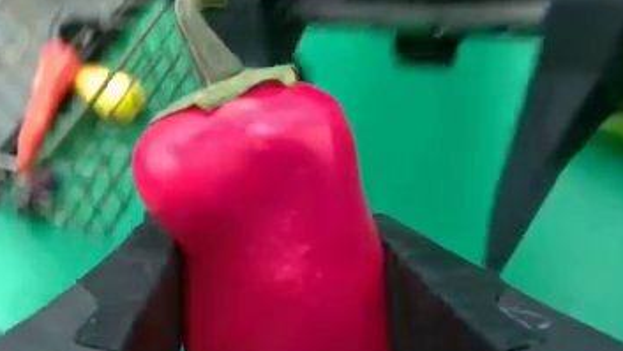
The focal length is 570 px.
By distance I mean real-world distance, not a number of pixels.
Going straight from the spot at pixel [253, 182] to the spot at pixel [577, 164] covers 14.9 in.
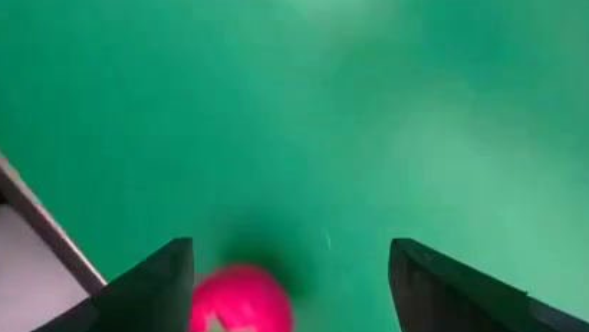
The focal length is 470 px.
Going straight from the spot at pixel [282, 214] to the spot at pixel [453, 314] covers 8.4 in.
